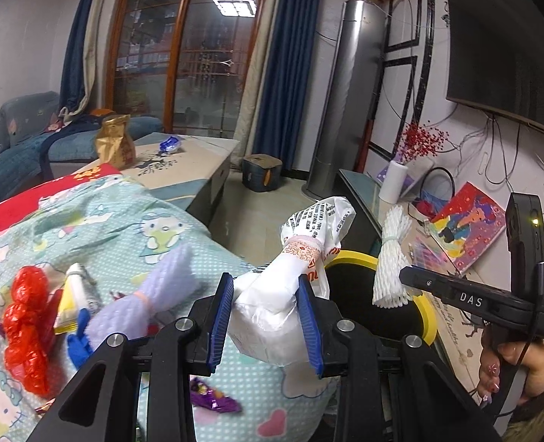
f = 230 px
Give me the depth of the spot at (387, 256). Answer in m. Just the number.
0.234
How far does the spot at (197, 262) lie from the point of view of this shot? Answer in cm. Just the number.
30.1
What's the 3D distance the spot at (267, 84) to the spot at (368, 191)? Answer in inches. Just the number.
51.3
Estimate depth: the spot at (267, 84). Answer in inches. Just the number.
68.5
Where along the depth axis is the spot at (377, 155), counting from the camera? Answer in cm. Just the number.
165.8
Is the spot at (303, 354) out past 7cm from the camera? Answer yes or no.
Yes.
